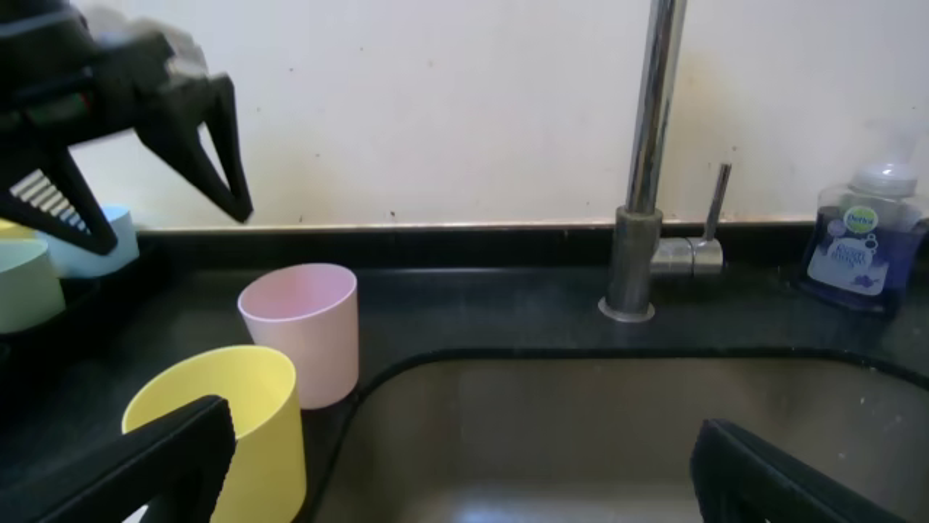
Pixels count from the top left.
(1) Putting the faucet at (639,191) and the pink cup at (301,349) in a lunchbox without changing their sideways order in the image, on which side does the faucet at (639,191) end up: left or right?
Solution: right
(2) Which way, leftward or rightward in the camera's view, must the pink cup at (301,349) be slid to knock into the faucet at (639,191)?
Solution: rightward
